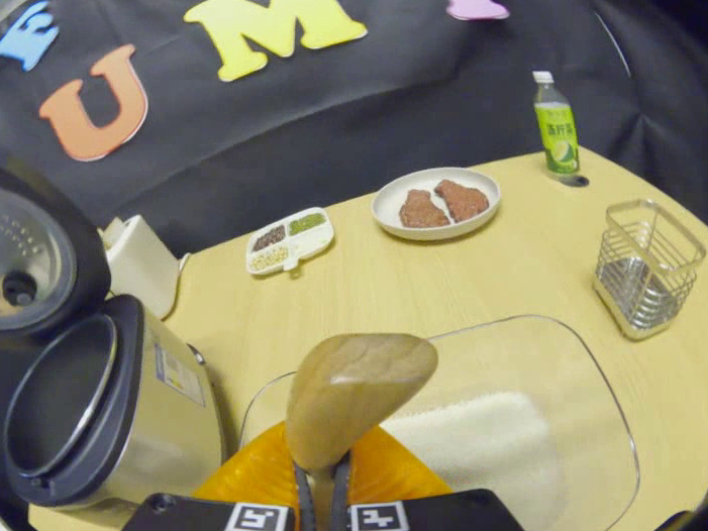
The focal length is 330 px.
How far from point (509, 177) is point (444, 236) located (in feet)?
0.76

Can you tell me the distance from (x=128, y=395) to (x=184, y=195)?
26.21 inches

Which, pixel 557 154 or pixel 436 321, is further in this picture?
pixel 557 154

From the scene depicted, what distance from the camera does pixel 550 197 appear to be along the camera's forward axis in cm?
43.7

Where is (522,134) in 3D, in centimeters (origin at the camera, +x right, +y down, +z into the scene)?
(44.3, -38.6, 68.8)

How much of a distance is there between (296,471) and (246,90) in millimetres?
746

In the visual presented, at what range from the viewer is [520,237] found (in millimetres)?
389

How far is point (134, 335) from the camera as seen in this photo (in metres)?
0.19

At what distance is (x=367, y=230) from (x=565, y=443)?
43.1cm

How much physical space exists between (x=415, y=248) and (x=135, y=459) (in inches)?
16.16

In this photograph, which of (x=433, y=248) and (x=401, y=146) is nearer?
(x=433, y=248)

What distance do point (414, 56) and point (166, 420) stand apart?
81.1cm

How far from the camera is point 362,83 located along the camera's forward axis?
605 millimetres

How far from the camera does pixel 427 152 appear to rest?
71.0cm

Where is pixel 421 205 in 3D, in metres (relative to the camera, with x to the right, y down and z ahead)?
(0.109, -0.109, 0.503)

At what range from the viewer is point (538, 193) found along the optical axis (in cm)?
45.4

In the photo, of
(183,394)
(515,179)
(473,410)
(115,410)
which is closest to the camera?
(115,410)

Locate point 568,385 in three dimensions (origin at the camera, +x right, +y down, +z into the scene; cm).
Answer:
(18.7, 10.8, 21.2)

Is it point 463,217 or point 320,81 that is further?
point 320,81

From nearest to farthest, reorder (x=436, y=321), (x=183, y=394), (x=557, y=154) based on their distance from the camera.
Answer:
(x=183, y=394) < (x=436, y=321) < (x=557, y=154)

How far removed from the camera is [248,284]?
1.638 ft

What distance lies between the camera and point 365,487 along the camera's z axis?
0.08 metres

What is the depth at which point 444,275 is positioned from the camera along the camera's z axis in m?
0.38
